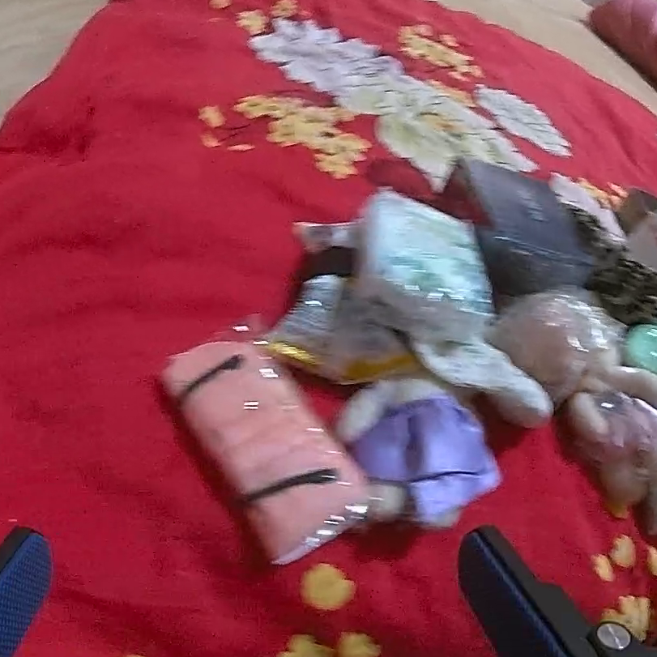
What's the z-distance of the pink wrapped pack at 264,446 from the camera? 0.176m
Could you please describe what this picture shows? A two-jawed gripper is over a red floral blanket, where a pile of plastic-wrapped items, soft toys and a dark grey box-like object lies toward the right.
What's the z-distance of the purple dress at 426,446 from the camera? 0.175m
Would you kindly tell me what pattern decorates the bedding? It has clusters of flowers in yellow and whitish tones.
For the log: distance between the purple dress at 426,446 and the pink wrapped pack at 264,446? 0.059m
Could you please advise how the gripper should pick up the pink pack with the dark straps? Close the jaws gently across its narrower width near the middle, since it looks soft and its shiny plastic wrap may slip.
